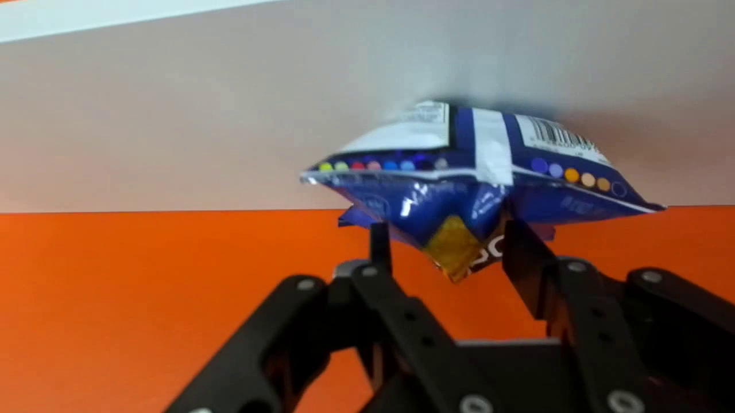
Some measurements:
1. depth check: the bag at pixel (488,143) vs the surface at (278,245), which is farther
The surface at (278,245) sits farther back.
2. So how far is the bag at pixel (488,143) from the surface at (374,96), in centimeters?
Around 6.3 centimeters.
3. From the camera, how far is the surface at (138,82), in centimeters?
Estimated at 20.5 centimeters.
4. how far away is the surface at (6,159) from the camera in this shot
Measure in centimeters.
30.8 centimeters from the camera.
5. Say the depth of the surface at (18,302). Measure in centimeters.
Approximately 38.6 centimeters.
